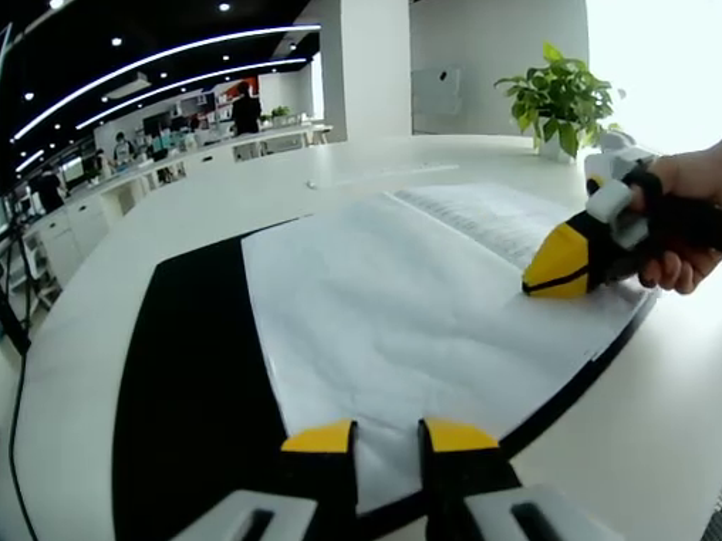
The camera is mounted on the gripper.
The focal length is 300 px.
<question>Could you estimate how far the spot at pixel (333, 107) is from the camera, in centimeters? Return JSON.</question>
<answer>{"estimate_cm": 269.9}</answer>
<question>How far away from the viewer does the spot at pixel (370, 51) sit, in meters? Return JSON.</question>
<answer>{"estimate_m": 2.302}</answer>
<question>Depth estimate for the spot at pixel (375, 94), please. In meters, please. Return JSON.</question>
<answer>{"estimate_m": 2.552}</answer>
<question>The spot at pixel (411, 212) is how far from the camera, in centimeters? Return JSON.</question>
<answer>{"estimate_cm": 30.9}</answer>
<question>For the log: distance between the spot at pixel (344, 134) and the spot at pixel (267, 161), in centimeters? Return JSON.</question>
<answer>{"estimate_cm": 210.3}</answer>
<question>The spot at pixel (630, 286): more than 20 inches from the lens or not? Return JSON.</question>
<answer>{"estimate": false}</answer>
